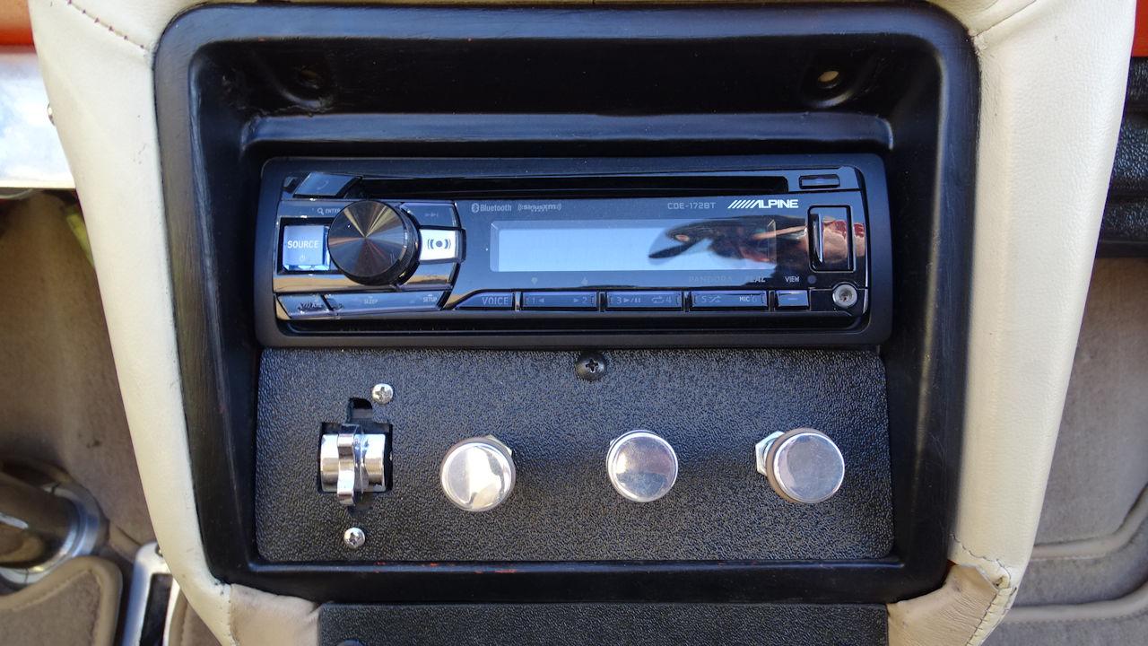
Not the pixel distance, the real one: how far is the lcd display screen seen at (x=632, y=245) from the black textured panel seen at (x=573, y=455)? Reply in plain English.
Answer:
Around 65 millimetres, point to point.
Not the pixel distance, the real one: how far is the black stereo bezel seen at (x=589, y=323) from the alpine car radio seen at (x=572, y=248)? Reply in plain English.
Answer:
Around 23 millimetres, point to point.
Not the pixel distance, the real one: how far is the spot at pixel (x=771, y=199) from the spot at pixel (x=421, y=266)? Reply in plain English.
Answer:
Around 103 millimetres, point to point.
